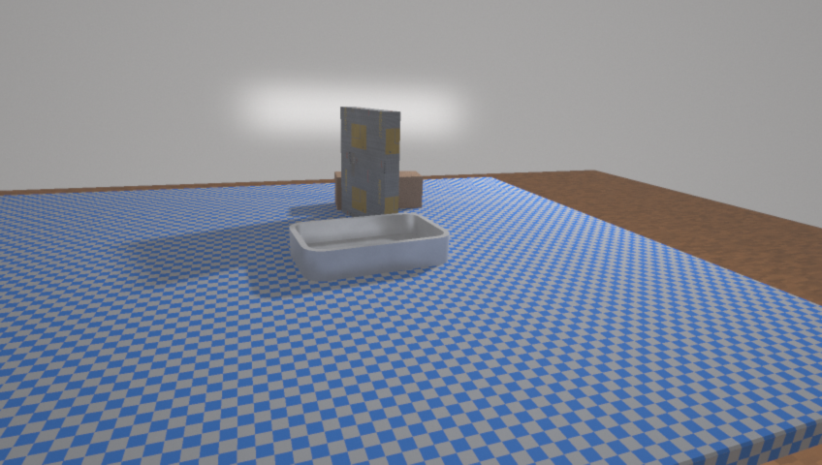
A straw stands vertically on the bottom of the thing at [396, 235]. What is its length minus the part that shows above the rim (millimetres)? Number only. 36
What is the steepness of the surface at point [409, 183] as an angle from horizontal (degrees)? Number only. 90
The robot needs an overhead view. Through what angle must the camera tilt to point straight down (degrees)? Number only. 72
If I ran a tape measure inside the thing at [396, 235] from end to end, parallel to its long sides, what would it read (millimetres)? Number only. 215
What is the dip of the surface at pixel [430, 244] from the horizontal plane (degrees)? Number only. 89
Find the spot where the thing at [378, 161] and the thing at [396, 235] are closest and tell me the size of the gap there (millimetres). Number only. 35
